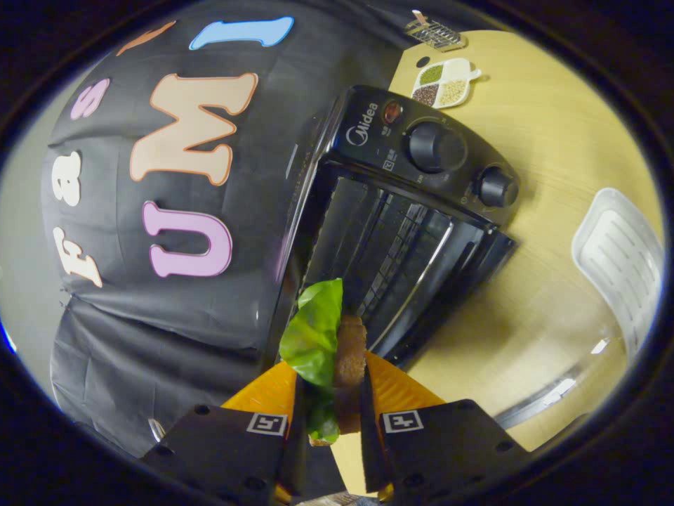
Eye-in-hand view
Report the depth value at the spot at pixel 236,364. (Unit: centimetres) 80.8 centimetres or so.
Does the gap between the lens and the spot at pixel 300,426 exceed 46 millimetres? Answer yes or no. yes
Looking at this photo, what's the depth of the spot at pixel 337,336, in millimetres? Estimated at 111 millimetres.
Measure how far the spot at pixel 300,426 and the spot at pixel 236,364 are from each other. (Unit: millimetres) Roughly 977 millimetres in a straight line.
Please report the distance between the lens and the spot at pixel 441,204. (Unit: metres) It's roughly 0.144 metres from the lens.
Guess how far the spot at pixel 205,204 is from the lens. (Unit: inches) Roughly 21.5 inches from the viewpoint.
